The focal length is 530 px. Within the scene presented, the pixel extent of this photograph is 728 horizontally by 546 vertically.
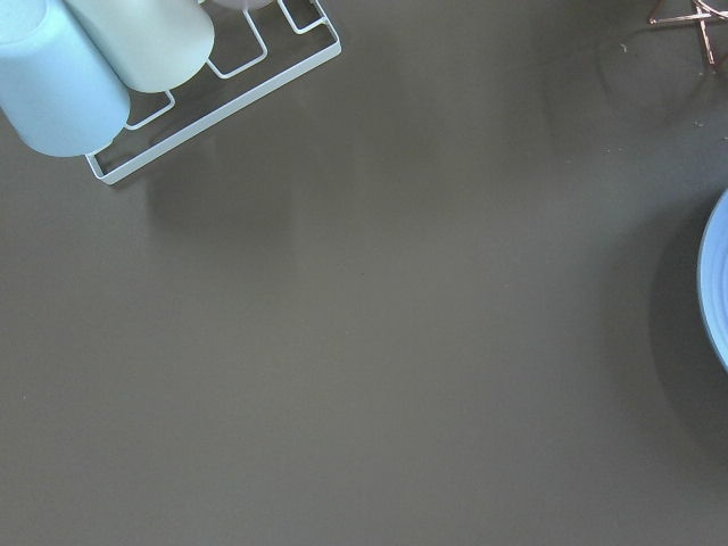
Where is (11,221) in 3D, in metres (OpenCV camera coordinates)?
(-0.298, -0.046, 0.446)

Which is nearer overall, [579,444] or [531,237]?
[579,444]

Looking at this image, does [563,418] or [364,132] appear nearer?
[563,418]

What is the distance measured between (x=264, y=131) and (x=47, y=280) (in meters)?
0.22

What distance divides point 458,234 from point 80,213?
312mm

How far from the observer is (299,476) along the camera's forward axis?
386 mm

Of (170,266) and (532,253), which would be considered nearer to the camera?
(532,253)

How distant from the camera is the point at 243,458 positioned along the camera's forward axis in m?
0.39

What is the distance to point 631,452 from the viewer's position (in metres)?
0.37

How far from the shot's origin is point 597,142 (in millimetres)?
407

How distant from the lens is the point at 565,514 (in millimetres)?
364

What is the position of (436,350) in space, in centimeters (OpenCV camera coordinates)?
(5.3, 5.5, 39.2)

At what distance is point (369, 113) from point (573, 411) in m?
0.28

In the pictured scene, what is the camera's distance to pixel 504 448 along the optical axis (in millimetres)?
375

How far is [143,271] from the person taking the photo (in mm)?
426

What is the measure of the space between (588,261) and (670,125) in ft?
0.41

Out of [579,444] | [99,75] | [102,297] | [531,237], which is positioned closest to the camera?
[99,75]

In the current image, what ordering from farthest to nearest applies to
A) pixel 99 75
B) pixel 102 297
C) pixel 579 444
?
pixel 102 297
pixel 579 444
pixel 99 75

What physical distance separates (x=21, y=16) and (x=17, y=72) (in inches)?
1.16

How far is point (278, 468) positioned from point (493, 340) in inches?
7.23

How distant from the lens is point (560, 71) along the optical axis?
1.378ft

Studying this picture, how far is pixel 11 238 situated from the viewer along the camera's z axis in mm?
443

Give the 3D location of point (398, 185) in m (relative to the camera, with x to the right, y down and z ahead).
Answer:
(0.027, -0.071, 0.417)
